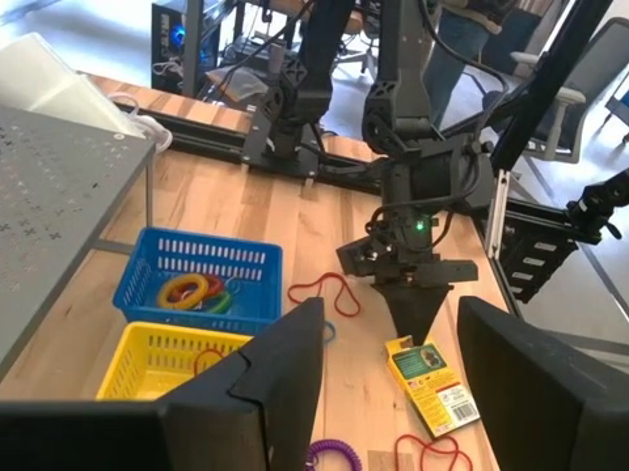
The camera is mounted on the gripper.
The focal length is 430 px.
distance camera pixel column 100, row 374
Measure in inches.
roughly 16.0 inches
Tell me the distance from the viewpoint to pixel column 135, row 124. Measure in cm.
roughly 55.8 centimeters
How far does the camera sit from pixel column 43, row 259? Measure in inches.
roughly 11.7 inches
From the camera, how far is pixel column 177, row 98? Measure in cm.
roughly 82.1 centimeters
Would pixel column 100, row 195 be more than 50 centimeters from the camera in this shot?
no
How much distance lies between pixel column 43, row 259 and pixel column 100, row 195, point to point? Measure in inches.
roughly 3.0 inches
